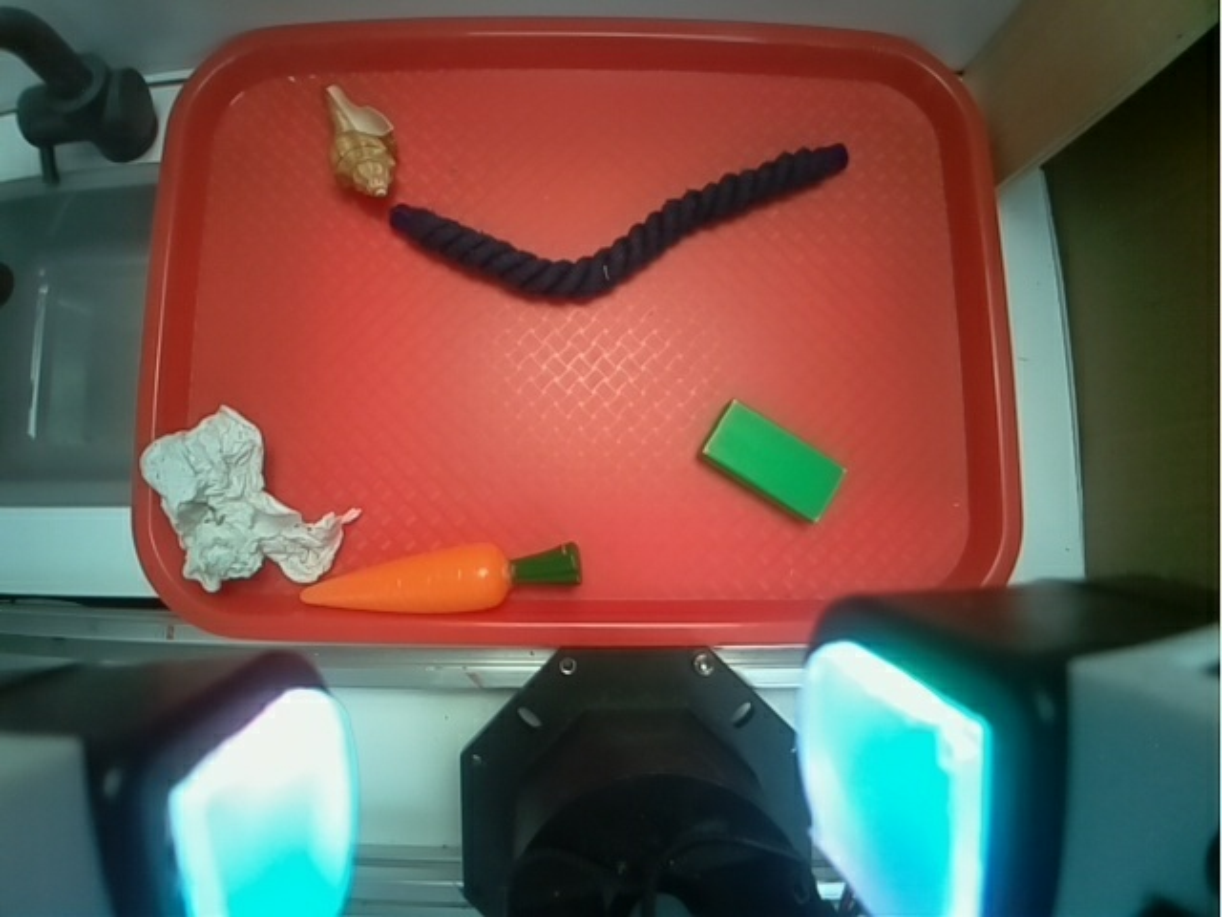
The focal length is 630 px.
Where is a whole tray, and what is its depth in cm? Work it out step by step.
Location: (571, 411)
Endpoints: (146, 333), (1007, 333)
Size in the image = 1007 - 146 = 861 px
Physical size ~ 40.8 cm
Distance from the camera = focal length * physical size / size in the image = 630 * 40.8 / 861 = 29.9 cm
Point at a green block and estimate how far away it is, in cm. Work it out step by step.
Location: (772, 459)
Endpoints: (714, 426), (831, 498)
Size in the image = sqrt((831 - 714)**2 + (498 - 426)**2) = 137 px
Physical size ~ 6.2 cm
Distance from the camera = focal length * physical size / size in the image = 630 * 6.2 / 137 = 28.5 cm
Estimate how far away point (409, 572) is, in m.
0.271
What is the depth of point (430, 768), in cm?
28.0
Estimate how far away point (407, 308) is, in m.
0.295
